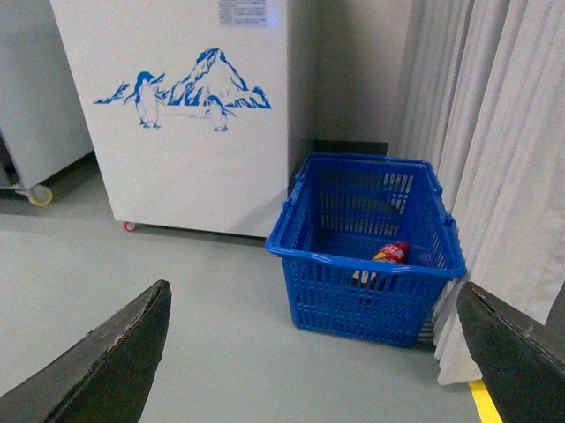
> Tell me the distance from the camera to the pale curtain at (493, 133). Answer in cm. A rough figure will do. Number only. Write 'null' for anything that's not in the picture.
52
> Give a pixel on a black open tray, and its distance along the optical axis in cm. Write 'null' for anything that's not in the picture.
null
